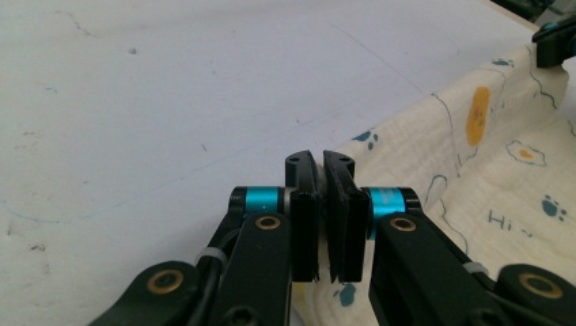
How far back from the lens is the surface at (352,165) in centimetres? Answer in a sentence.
The distance between the lens and the surface at (352,165) is 9.6 cm.
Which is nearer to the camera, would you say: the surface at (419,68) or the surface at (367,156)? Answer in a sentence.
Of the surface at (419,68) and the surface at (367,156), the camera is closer to the surface at (367,156).
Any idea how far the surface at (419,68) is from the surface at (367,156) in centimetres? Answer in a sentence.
The real-world distance between the surface at (419,68) and the surface at (367,156) is approximately 20.2 cm.
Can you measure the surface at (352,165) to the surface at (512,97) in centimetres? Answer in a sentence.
Measured in 3D, the distance from the surface at (352,165) to the surface at (512,97) is 20.1 cm.
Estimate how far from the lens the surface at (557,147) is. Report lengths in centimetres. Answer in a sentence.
The surface at (557,147) is at a depth of 24.4 cm.
